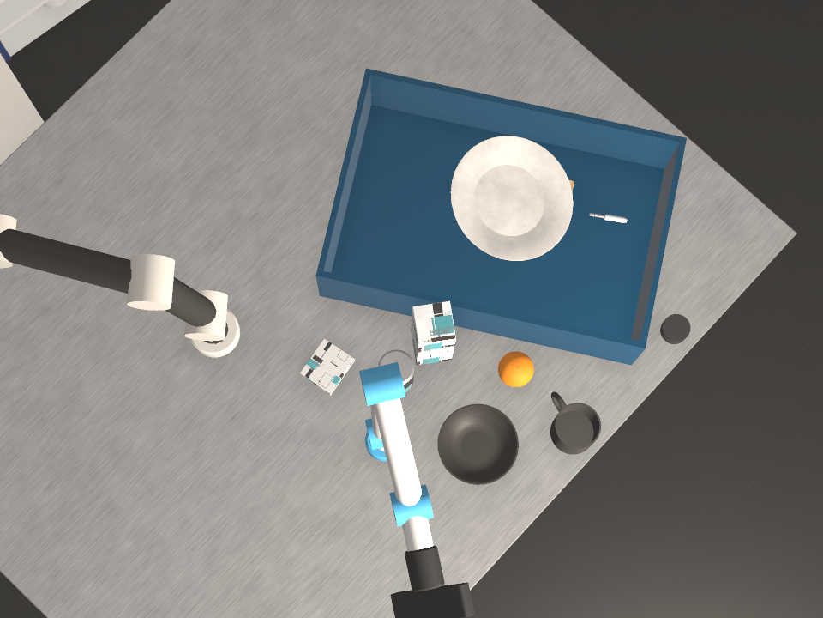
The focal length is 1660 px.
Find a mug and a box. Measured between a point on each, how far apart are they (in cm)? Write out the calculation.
Mug: pixel (573, 426), depth ≈ 307.3 cm
Box: pixel (433, 332), depth ≈ 289.5 cm
Difference across the image ≈ 31.7 cm
Depth difference = 307.3 - 289.5 = 17.8 cm
Distance = √(difference across the image² + depth difference²) = √(31.7² + 17.8²) = 36.4 cm
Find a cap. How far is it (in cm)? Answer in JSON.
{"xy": [675, 329], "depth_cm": 308.6}
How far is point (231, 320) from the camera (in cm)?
307.2
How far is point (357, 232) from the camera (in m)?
3.144
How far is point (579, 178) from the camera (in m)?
3.172
